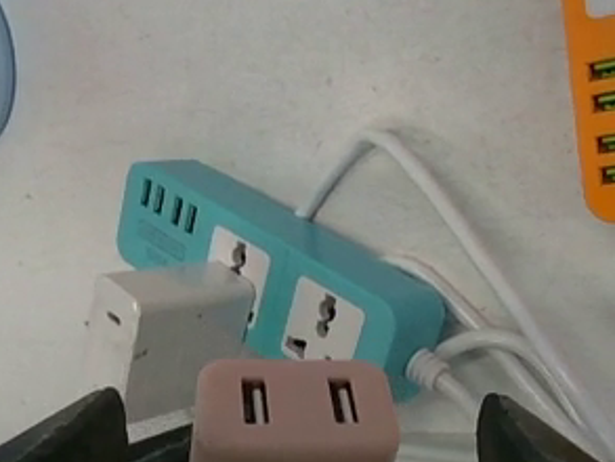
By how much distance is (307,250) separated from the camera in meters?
0.32

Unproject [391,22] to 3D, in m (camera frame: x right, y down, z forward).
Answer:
(0.032, -0.079, 0.322)

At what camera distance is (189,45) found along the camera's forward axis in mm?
386

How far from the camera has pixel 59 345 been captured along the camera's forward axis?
485 millimetres

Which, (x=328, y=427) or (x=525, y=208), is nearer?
(x=328, y=427)

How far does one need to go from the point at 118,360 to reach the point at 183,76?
150 millimetres

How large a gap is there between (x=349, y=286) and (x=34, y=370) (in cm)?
28.3

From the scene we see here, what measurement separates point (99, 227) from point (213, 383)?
297mm

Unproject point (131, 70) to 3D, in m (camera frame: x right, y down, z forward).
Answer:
(-0.085, -0.077, 0.411)

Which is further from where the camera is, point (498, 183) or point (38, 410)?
point (38, 410)

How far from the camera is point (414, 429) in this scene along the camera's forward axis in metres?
0.34

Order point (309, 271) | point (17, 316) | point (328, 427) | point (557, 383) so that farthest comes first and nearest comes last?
point (17, 316) → point (309, 271) → point (557, 383) → point (328, 427)

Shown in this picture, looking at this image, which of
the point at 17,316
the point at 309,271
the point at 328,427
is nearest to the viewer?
the point at 328,427

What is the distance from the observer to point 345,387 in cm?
17.1

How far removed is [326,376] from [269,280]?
0.16 m

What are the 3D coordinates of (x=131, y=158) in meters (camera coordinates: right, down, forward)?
(-0.088, -0.035, 0.421)

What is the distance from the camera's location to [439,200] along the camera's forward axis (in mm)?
287

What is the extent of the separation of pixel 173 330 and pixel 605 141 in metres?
0.16

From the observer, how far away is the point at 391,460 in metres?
0.16

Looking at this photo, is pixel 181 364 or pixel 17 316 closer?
pixel 181 364

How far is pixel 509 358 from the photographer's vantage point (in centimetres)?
30.5

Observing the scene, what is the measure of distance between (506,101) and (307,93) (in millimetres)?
89

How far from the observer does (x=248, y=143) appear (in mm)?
374
